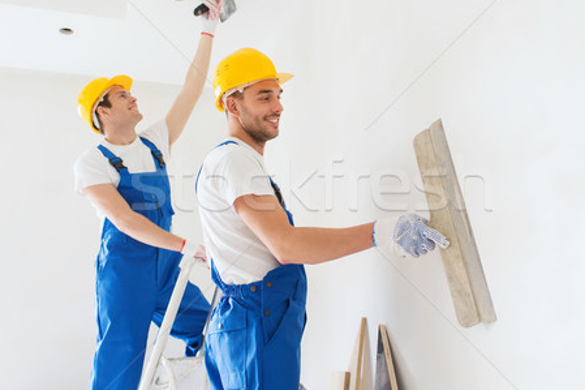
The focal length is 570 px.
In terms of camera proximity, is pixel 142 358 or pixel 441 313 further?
pixel 142 358

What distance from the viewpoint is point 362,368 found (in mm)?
1956

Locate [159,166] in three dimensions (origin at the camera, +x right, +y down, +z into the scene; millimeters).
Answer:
(-549, -119, 2393)

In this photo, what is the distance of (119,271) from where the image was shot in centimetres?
215

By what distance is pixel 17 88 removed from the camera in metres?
3.77

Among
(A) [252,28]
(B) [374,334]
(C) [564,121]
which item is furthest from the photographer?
(A) [252,28]

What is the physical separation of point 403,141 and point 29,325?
9.28 feet

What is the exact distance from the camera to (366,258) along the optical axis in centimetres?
200

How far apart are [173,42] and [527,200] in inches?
104

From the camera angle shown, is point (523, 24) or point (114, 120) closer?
point (523, 24)

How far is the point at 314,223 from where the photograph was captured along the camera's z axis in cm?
254

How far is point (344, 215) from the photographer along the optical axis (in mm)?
2166

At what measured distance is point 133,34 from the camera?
3.31 metres

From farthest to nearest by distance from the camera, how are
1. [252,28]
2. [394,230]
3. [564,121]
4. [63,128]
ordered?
1. [63,128]
2. [252,28]
3. [394,230]
4. [564,121]

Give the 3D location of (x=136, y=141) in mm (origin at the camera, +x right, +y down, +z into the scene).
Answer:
(-645, -221, 2388)

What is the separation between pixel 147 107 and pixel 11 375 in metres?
1.86

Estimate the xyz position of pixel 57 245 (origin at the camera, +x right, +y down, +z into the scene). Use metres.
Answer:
(-1.48, 0.32, 3.68)

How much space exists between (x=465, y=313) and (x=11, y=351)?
3.09m

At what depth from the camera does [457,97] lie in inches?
55.5

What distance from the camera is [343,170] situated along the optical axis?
2.19 meters

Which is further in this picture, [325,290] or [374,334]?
[325,290]

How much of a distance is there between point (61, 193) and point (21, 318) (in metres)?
0.80

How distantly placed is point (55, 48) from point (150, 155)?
154 centimetres
